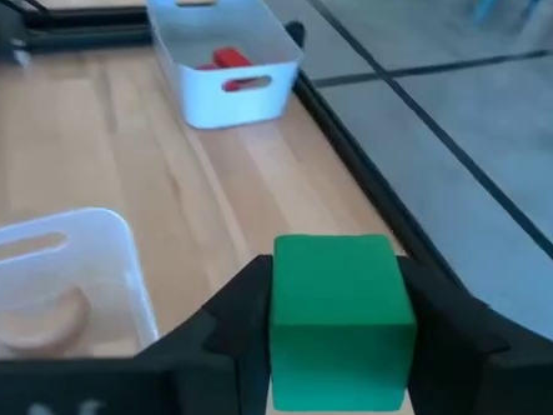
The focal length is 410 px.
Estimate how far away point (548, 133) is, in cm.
203.3
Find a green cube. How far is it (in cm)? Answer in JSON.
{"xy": [342, 320], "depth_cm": 8.2}
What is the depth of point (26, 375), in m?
0.034
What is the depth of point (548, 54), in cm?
261.2
